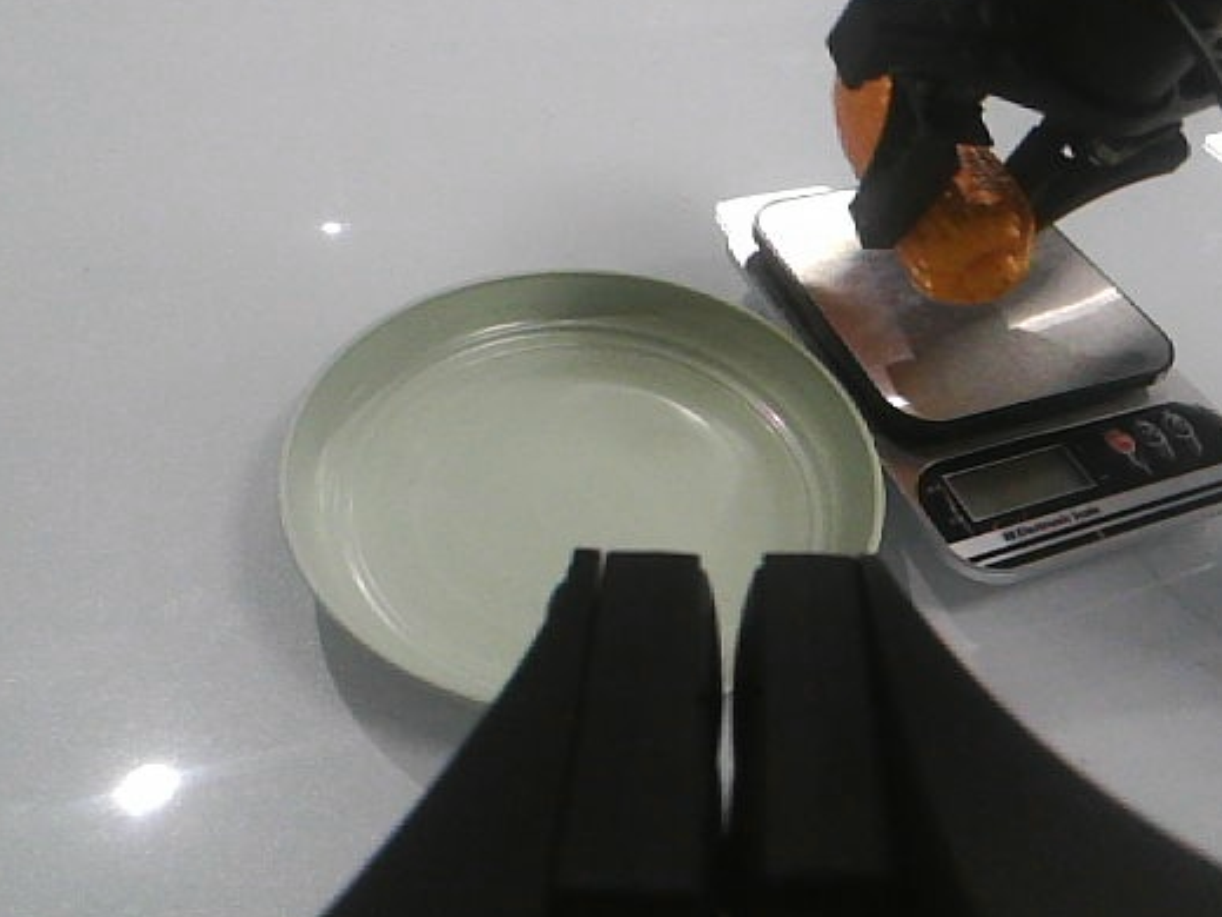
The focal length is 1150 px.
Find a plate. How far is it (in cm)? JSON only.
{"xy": [522, 419], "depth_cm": 42.4}
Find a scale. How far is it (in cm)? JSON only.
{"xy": [1039, 429], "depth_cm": 43.5}
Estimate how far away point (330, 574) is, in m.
0.349
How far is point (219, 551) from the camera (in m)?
0.373
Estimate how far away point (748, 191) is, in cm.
57.5
